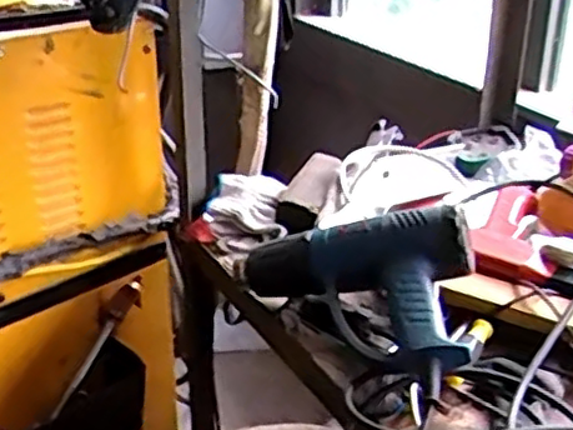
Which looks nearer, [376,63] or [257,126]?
[257,126]

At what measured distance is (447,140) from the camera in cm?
111.8

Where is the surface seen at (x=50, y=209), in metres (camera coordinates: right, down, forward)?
(-0.284, -0.007, 0.945)

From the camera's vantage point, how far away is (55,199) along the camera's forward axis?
94.2cm

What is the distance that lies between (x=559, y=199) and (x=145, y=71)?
20.97 inches

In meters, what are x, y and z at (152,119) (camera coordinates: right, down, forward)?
(-0.181, -0.129, 1.063)

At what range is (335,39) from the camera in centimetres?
163.9

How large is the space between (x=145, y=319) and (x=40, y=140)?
34.5 centimetres

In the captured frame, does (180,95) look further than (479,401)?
Yes

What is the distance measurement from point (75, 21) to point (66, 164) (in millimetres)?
179

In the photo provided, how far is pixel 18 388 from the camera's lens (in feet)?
3.191

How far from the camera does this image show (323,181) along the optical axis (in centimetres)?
99.4

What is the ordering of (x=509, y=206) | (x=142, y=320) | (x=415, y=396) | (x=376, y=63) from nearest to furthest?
1. (x=415, y=396)
2. (x=509, y=206)
3. (x=142, y=320)
4. (x=376, y=63)

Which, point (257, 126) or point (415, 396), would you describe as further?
point (257, 126)

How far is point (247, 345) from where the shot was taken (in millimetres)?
1821

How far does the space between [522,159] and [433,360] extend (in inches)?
20.12

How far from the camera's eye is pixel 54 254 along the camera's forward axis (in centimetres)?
89.7

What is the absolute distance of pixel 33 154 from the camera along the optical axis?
92.4cm

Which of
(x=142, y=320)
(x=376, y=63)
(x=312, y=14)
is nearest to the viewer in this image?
(x=142, y=320)

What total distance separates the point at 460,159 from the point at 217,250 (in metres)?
0.385

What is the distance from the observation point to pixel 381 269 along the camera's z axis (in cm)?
75.3

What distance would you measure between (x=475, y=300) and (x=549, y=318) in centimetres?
7.3

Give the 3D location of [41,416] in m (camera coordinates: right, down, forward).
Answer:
(-0.300, 0.247, 0.965)
